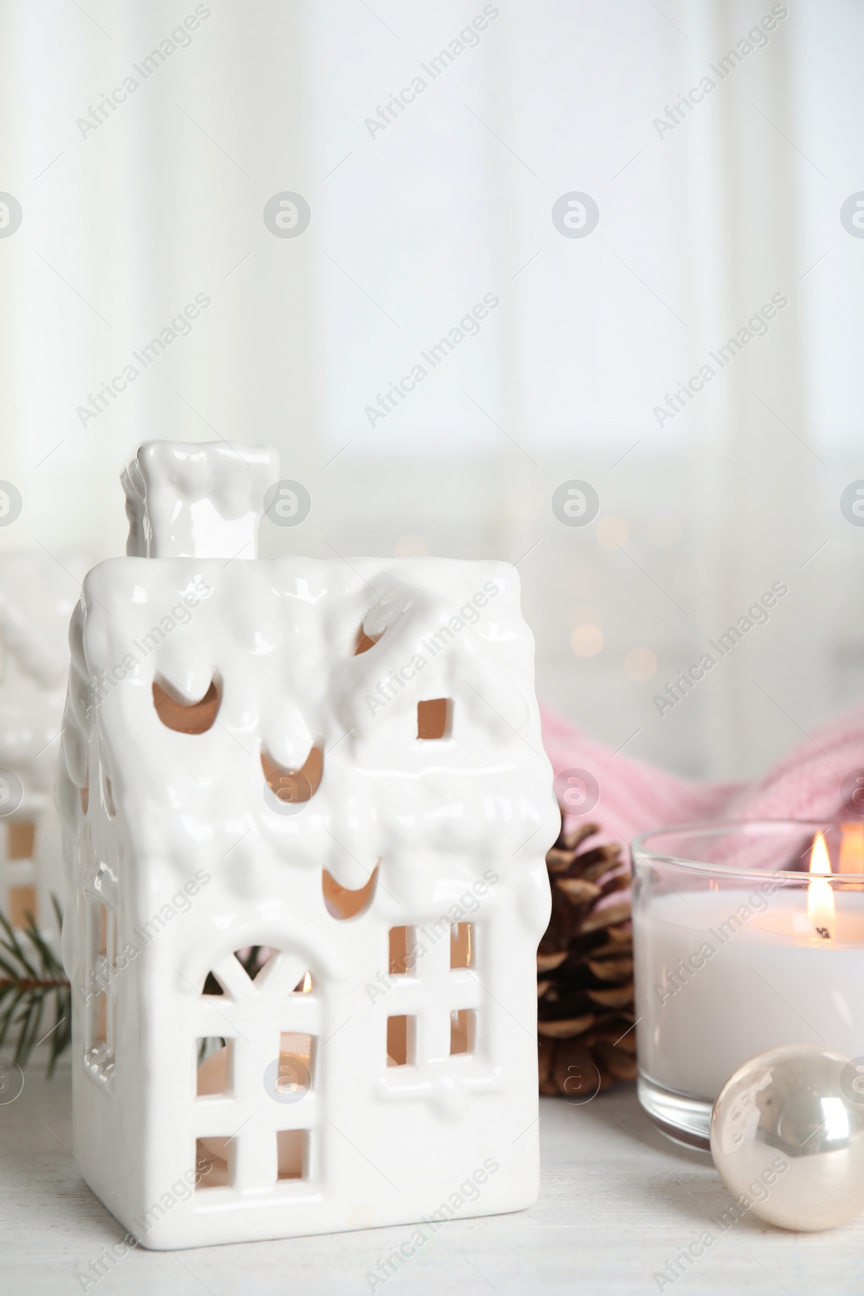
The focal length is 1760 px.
Input: Given the snow-covered ceramic roof at [311, 705] and the pine cone, return the one farther from the camera. Reply in plain English.
Output: The pine cone is more distant.
Input: Given the point at [674, 467] and the point at [490, 861], return the one farther from the camera. Reply in plain English.
Output: The point at [674, 467] is more distant.
Input: Given the point at [361, 409] and the white ceramic house-shaped candle holder at [310, 863], return the one farther from the camera. Reply in plain English.
Output: The point at [361, 409] is more distant.
Input: Guess how far the point at [238, 3] is from the lens. [centimetres] Reply in plain English.
Output: It's roughly 51.5 centimeters from the lens.
